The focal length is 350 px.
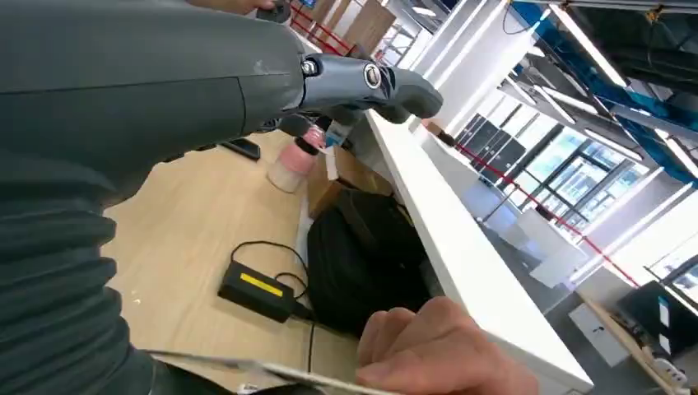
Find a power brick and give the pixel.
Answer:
[256, 290]

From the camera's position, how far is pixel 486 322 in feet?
1.191

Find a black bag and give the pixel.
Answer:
(361, 255)

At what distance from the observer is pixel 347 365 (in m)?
0.570

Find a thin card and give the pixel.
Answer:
(256, 366)
